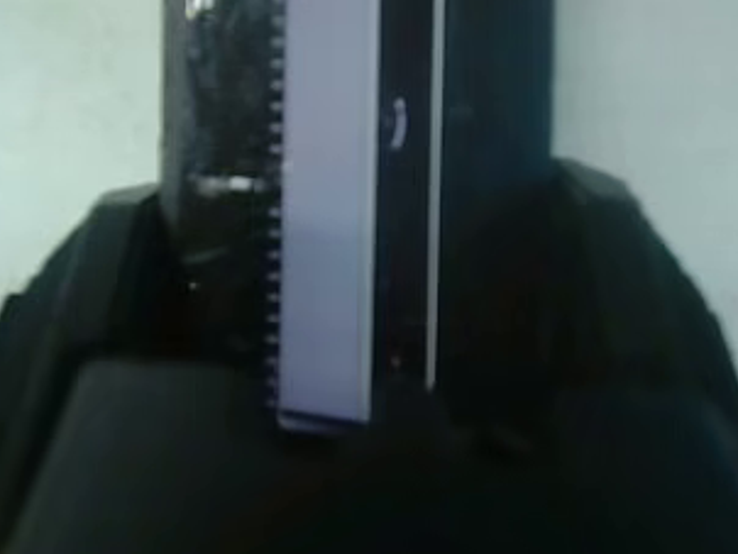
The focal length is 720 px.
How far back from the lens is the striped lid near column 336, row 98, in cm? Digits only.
9.4
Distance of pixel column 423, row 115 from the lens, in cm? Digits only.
9.5
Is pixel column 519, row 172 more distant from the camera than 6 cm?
yep
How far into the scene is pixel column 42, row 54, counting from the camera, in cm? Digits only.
13.7
